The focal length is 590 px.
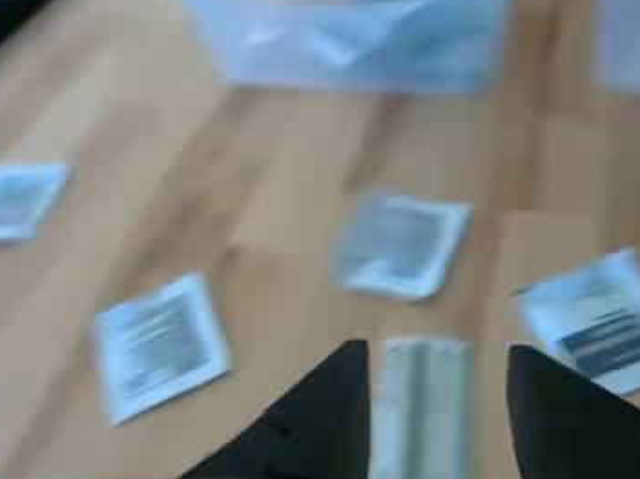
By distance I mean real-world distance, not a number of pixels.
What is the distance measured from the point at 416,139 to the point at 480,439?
0.566 feet

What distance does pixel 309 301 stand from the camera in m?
0.27

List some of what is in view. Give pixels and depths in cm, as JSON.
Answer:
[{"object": "green strip", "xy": [420, 425], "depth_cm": 21.7}]

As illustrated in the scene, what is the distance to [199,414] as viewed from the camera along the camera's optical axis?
0.24 metres

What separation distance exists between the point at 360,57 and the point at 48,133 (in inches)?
8.05

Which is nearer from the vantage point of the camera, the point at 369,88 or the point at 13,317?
the point at 13,317

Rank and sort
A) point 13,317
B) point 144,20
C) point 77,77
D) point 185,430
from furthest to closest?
point 144,20 > point 77,77 > point 13,317 > point 185,430

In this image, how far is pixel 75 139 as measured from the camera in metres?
0.39

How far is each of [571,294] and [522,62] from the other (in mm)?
171

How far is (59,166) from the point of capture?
369 mm

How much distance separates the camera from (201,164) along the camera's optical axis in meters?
0.35

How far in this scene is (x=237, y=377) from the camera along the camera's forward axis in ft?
0.82

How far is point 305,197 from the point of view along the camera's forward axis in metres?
0.31

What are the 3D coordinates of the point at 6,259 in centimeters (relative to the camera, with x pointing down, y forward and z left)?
(1.1, 32.8, 16.2)

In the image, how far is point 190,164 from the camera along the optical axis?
34.8cm

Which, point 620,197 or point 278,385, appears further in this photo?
point 620,197

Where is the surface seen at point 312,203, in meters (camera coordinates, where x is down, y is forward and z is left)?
(-0.018, 0.308, 0.003)

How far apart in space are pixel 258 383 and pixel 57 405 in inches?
3.43
